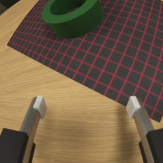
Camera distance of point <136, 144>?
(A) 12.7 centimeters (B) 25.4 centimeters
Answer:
(A) 12.7 centimeters
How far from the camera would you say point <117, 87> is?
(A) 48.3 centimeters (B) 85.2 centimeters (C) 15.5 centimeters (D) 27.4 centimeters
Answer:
(C) 15.5 centimeters
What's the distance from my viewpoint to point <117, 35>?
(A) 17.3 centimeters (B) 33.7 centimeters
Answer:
(A) 17.3 centimeters
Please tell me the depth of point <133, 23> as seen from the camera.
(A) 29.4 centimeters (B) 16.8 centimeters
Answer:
(B) 16.8 centimeters
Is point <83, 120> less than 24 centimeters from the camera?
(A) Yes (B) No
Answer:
(A) Yes
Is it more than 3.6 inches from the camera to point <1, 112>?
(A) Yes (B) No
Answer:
(A) Yes
